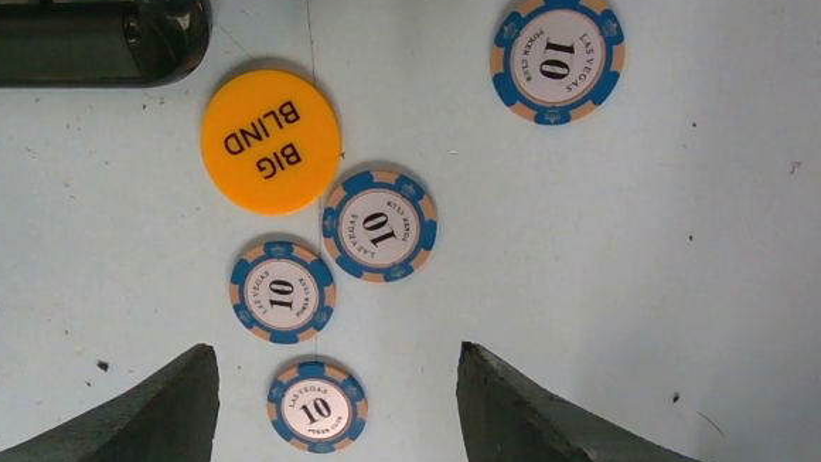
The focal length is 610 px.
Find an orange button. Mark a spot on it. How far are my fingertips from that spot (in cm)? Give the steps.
Where the fingertips would meet: at (336, 357), depth ≈ 14.9 cm
Orange button: at (271, 141), depth ≈ 20.7 cm
Ahead = object depth - fingertip depth = 20.7 - 14.9 = 5.8 cm
Right of the fingertips ≈ -2.3 cm
Down from the fingertips ≈ -6.7 cm
Straight-line distance = √(ahead² + right² + down²) = √(5.8² + (-2.3)² + (-6.7)²) = 9.2 cm
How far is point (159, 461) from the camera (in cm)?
9.9
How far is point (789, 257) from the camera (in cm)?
19.8
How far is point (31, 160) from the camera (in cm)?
22.4
